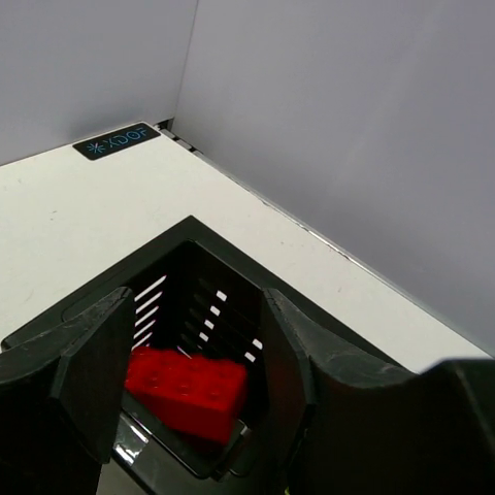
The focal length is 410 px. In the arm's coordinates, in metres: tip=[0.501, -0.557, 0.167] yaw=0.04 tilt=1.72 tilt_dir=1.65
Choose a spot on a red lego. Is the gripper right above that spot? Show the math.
Red lego: at (196, 394)
Where the gripper would land: (171, 368)
Gap right in the picture ≈ 0.011 m
Gap up in the picture ≈ -0.013 m
Picture right, in the arm's axes = (cos(yaw), sin(yaw)) = (cos(0.04), sin(0.04)) = (0.999, 0.040)
Picture up, in the arm's axes = (-sin(yaw), cos(yaw)) = (-0.040, 0.999)
Move = gap right * picture right + gap up * picture up = 0.011 * (0.999, 0.040) + (-0.013) * (-0.040, 0.999) = (0.012, -0.013) m
Target = tip + move = (0.501, -0.557) + (0.012, -0.013) = (0.513, -0.570) m
Distance to move = sqrt(0.012^2 + (-0.013)^2) = 0.018 m
Lined up (within 0.02 m)? 0.018 < 0.02, so yes
